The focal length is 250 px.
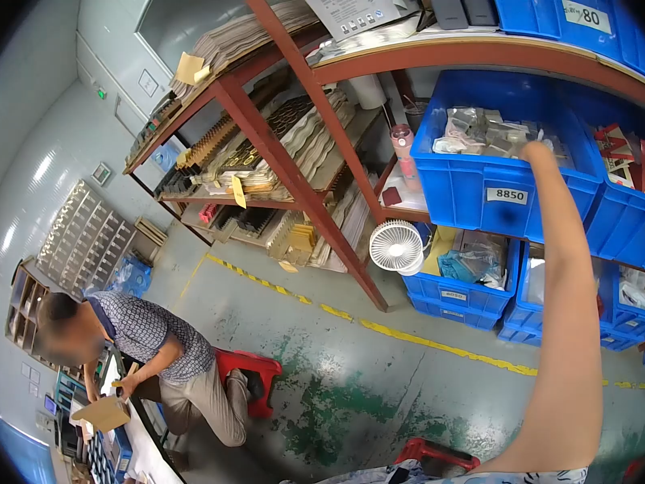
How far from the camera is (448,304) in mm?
868

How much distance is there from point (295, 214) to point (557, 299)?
848 mm

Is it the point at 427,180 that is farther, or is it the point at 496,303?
the point at 496,303

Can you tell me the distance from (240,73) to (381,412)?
1300 millimetres

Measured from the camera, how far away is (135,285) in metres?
2.70

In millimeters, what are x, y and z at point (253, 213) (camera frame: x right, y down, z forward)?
(-384, -161, 1347)

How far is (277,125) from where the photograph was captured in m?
0.70

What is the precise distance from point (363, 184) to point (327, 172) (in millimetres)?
103

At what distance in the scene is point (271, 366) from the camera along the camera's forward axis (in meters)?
1.23

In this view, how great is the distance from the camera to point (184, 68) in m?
0.37

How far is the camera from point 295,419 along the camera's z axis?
1.04 metres

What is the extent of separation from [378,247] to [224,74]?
56.9cm

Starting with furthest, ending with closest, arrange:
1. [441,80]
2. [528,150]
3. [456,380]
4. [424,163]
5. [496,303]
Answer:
[456,380], [496,303], [441,80], [424,163], [528,150]

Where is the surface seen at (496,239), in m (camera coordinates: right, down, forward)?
(0.679, -0.015, 0.794)

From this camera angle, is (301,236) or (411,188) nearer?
(411,188)

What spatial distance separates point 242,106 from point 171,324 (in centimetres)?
84.9

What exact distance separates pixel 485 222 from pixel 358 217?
0.51 meters

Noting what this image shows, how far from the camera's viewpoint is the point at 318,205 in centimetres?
65.6

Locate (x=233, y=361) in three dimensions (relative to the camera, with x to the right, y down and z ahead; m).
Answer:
(-0.455, 0.599, 1.093)

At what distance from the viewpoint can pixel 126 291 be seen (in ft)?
8.47

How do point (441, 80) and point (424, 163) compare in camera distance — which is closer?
point (424, 163)

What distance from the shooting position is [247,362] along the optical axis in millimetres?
1157

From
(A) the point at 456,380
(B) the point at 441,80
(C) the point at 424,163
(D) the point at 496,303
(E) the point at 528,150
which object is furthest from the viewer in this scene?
(A) the point at 456,380
